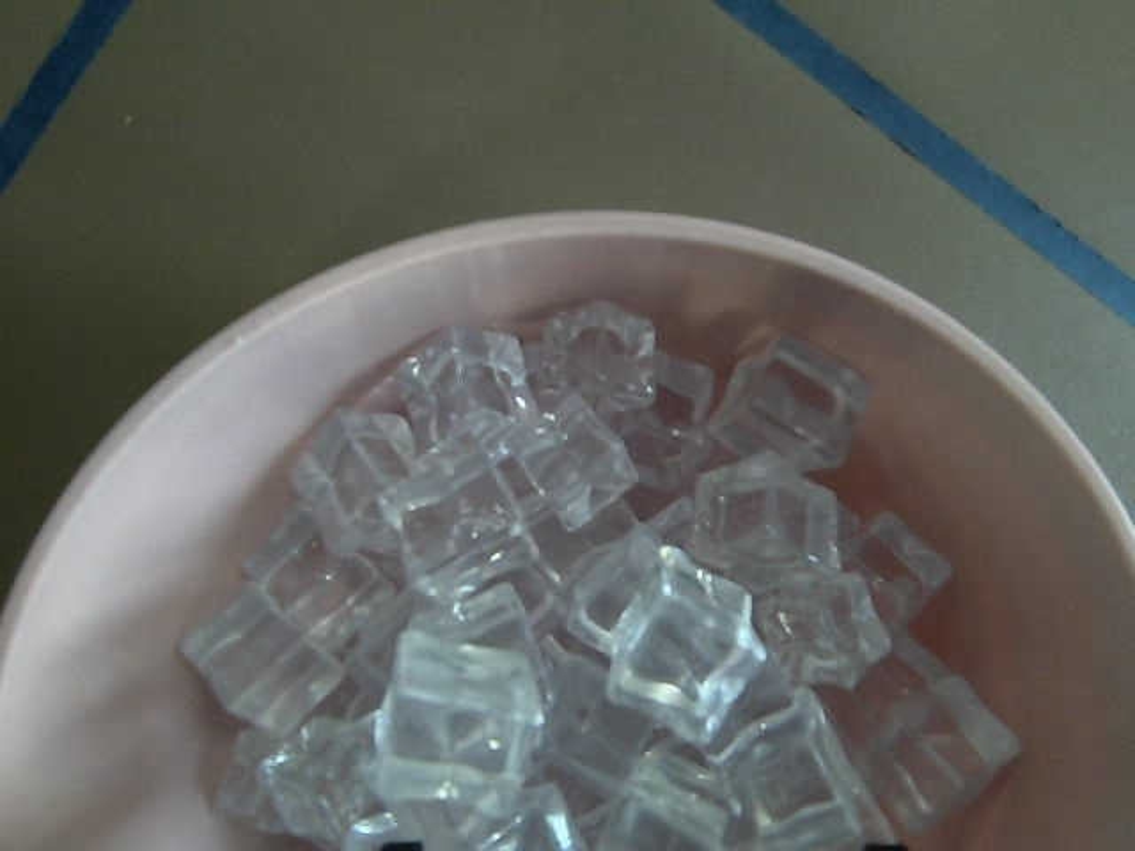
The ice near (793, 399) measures 0.027 m across.
